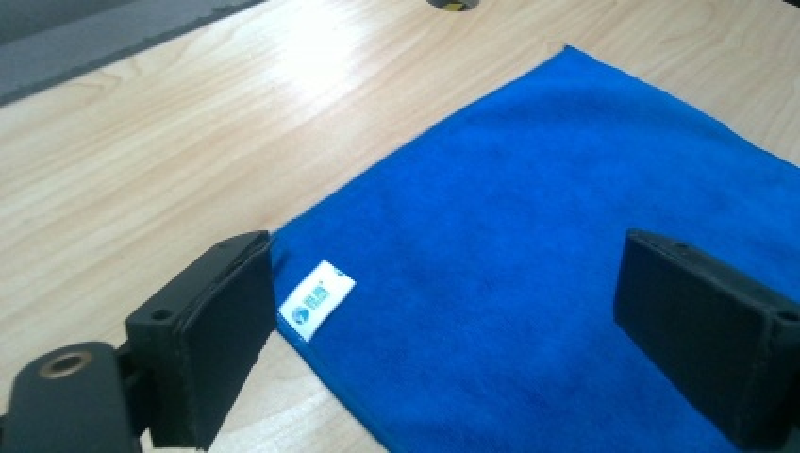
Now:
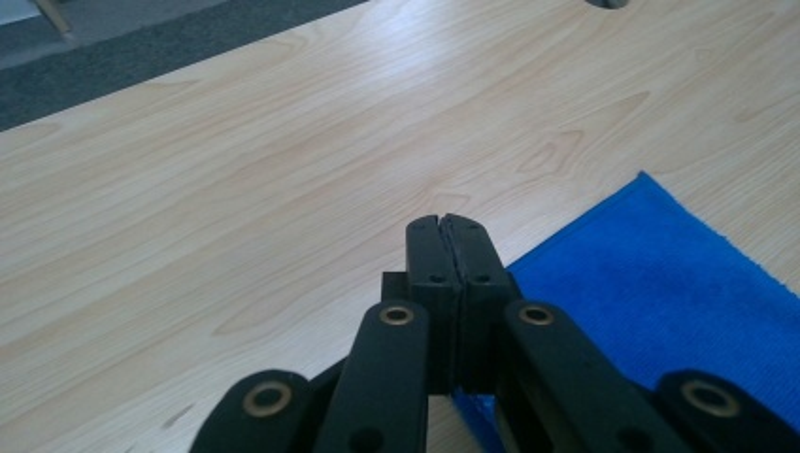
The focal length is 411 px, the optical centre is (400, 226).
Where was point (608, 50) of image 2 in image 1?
[459, 51]
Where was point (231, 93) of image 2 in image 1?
[19, 148]
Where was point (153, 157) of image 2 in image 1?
out of view
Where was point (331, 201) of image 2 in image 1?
[140, 259]
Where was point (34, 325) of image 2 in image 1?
out of view
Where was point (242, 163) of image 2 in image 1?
[27, 230]
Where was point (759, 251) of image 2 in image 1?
hidden
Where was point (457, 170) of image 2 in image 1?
[295, 201]
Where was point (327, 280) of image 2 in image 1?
hidden
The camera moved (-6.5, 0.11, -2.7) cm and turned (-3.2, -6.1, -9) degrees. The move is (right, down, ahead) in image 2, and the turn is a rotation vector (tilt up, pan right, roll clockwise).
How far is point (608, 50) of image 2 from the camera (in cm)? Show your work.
In image 1: (459, 51)
Lens distortion: small
With the camera's turn undone = (459, 51) rotated by (3.2, 6.1, 9) degrees = (537, 34)
Disparity in x = 537 - 608 = -71 px
Pixels from centre = 537 - 400 = 137 px
Depth = (focal length × move right - pixels from centre × move ahead) / disparity = (411 × (-6.5) - 137 × (-2.7)) / (-71) = (-2671.5 - (-369.9)) / (-71) = -2301.6 / (-71) = 32.4 cm
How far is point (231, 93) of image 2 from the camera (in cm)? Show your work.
In image 1: (19, 148)
Lens distortion: small
With the camera's turn undone = (19, 148) rotated by (3.2, 6.1, 9) degrees = (105, 80)
Disparity in x = 105 - 231 = -126 px
Pixels from centre = 105 - 400 = -295 px
Depth = (focal length × move right - pixels from centre × move ahead) / disparity = (411 × (-6.5) - (-295) × (-2.7)) / (-126) = (-2671.5 - 796.5) / (-126) = -3468 / (-126) = 27.5 cm
